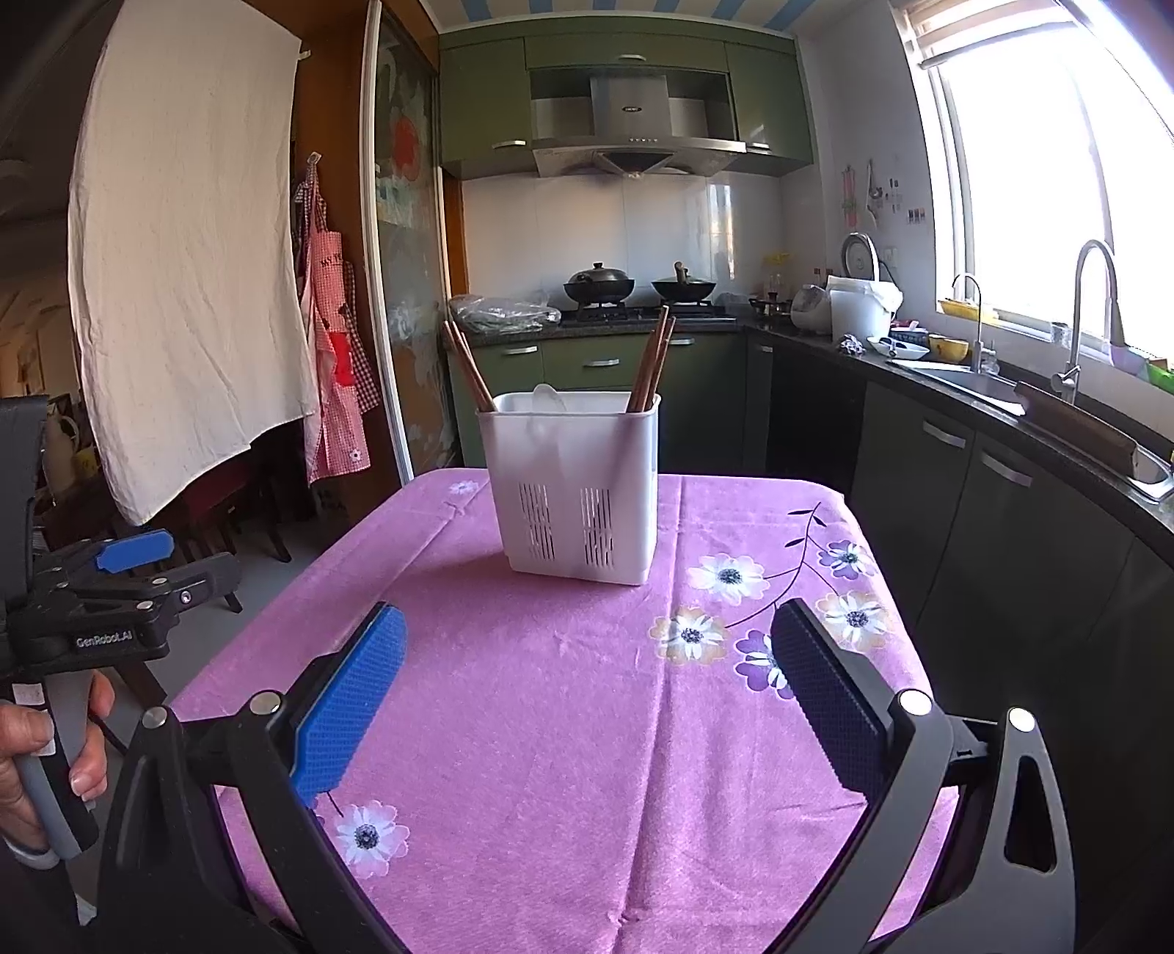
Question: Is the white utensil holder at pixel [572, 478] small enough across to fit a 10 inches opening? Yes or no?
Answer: yes

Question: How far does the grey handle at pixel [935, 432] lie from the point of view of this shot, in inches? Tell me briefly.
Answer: 27.6 inches.

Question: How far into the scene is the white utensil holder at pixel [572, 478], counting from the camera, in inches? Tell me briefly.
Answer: 14.1 inches, roughly.

